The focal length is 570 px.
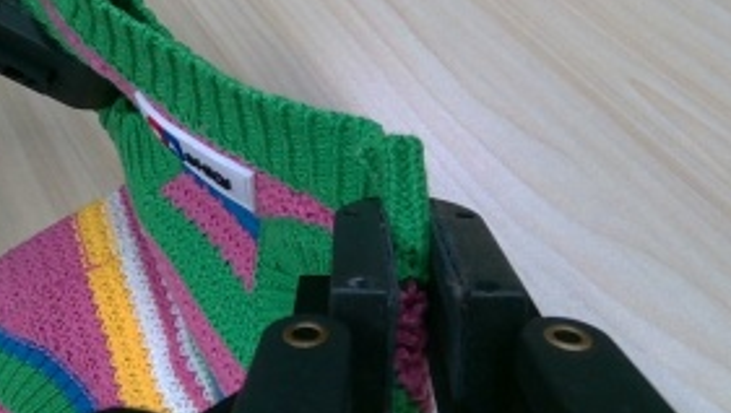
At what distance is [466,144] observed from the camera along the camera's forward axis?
237 mm

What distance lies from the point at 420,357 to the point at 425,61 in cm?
19.0

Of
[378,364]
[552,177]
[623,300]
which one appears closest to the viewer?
[378,364]

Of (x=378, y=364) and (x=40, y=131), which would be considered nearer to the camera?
(x=378, y=364)

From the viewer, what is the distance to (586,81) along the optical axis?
0.24 meters

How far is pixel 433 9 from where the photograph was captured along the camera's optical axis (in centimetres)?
27.0

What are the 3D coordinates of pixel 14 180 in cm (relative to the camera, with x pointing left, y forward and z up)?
(16.0, 25.0, 1.2)

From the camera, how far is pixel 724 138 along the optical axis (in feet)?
0.75

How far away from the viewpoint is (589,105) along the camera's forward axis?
0.24 m

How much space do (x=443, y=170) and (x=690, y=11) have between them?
0.14 m

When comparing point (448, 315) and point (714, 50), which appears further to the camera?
point (714, 50)

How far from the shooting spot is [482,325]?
75mm

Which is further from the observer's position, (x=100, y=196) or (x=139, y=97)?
(x=100, y=196)

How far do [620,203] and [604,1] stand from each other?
0.341ft

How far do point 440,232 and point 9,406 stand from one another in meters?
0.19

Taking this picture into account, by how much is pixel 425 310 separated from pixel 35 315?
0.615 ft

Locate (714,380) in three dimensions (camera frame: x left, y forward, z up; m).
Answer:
(-0.115, 0.191, -0.058)

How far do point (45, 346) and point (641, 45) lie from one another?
27.5 centimetres

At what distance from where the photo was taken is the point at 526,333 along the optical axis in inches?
2.81

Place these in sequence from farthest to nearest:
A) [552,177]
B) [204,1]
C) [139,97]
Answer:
[204,1], [552,177], [139,97]

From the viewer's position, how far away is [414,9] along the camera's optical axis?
27.1cm

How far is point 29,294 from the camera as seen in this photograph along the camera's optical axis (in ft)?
0.72

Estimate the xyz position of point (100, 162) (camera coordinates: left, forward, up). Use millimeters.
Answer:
(120, 250, 20)
